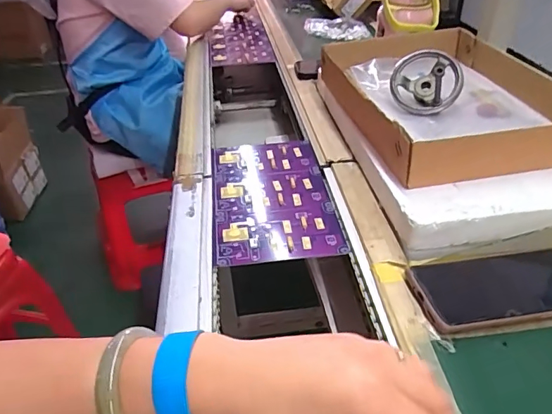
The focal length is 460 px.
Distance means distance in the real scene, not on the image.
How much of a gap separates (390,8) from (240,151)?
40.4cm

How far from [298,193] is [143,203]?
1314mm

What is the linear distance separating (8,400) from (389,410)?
0.691 feet

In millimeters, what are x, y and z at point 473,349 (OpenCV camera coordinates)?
(158, 114, 370)

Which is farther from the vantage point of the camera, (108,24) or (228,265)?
(108,24)

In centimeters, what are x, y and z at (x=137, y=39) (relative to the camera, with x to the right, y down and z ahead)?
(-36.0, -43.5, 119.7)

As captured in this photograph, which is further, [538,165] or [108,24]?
[108,24]

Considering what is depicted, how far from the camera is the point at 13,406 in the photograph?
0.860ft

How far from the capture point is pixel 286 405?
0.227 m

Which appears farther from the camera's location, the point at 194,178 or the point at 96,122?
the point at 96,122

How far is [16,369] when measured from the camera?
0.264 m

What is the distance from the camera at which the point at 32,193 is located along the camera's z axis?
84.59 inches

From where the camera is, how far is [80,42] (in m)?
1.210

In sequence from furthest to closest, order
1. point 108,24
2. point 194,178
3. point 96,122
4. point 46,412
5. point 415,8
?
point 96,122 > point 108,24 > point 415,8 > point 194,178 > point 46,412

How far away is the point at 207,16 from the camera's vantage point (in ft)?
3.597

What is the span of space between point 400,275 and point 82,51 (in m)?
1.100

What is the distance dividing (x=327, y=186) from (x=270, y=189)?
73 millimetres

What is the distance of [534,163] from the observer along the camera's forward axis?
0.517m

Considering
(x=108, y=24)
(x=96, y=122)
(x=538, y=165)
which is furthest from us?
(x=96, y=122)

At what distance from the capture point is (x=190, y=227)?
0.511m

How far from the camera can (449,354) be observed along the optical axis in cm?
36.4

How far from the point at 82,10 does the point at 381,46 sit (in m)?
0.815

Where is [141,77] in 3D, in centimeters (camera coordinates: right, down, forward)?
(-36.3, -35.0, 124.1)
